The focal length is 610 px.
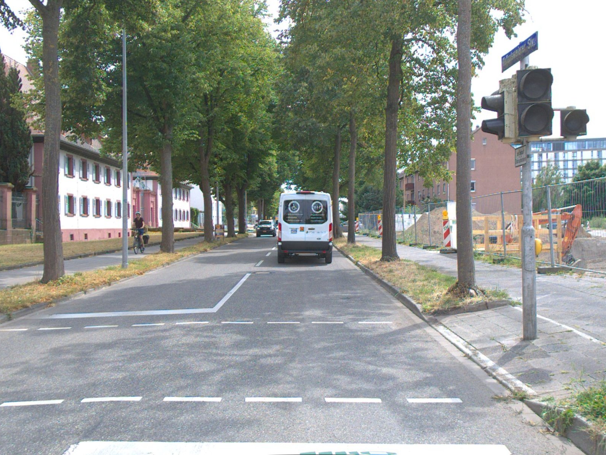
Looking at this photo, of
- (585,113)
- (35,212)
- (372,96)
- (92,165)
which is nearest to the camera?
(585,113)

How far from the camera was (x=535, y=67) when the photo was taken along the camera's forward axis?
7.02 metres

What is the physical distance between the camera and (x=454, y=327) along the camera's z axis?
8.67 m

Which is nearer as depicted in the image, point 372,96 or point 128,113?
point 372,96

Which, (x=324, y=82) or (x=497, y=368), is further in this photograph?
(x=324, y=82)

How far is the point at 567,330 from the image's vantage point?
7.53 metres

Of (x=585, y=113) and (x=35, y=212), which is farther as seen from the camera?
(x=35, y=212)

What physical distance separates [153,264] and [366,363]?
53.9 feet

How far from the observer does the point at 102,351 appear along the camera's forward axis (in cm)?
764

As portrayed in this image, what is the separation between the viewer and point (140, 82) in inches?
1012

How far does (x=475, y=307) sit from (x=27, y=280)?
1232 centimetres

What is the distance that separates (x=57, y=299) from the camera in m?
12.7

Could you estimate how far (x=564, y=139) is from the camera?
289 inches

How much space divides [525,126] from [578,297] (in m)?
4.31

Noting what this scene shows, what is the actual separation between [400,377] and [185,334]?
346 centimetres

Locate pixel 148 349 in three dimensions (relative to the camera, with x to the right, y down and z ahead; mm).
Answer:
(-1923, 1437, 7651)

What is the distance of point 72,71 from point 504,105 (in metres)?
14.3

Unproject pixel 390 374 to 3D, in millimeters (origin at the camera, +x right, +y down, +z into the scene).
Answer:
(895, 1424, 6231)

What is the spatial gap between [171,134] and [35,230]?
19835 millimetres

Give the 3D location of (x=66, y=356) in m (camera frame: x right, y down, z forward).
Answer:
(-2.86, 1.48, 7.47)

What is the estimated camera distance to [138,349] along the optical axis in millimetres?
7579

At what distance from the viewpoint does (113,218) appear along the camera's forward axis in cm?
5961

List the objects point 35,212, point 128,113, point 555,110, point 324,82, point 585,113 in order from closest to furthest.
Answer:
point 585,113 < point 555,110 < point 324,82 < point 128,113 < point 35,212
